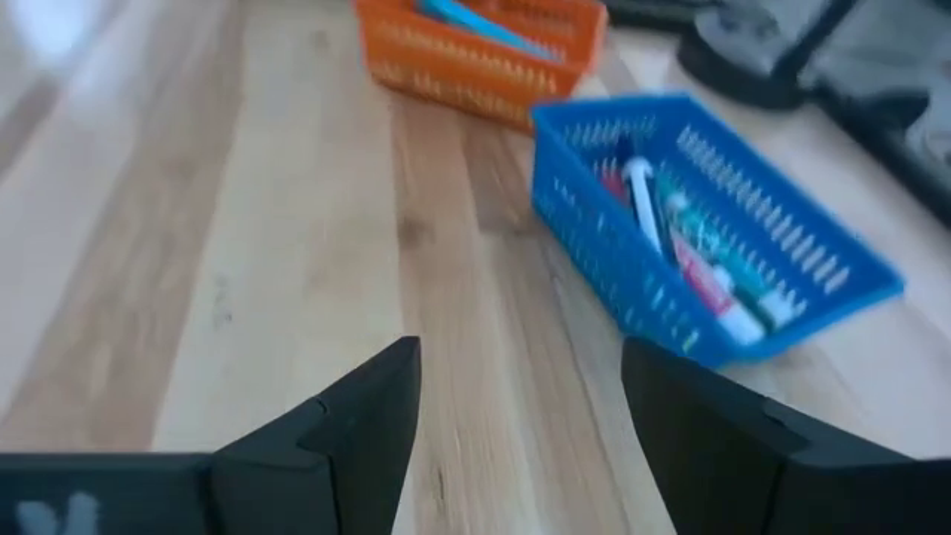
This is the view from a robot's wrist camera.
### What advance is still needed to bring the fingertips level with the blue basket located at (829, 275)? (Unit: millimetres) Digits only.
119

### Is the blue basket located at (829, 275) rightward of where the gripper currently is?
yes

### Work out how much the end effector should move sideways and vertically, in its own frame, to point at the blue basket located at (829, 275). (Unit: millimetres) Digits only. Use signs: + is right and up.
157, -28

